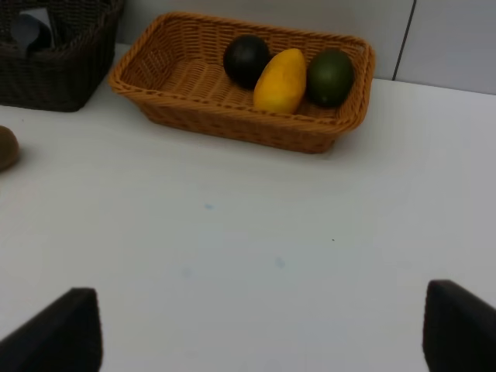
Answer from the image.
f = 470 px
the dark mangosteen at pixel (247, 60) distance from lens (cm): 59.9
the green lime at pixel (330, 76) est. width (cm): 5.7
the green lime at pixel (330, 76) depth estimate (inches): 22.6
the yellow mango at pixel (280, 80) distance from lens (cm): 55.3
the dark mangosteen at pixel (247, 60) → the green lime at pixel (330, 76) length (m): 0.107
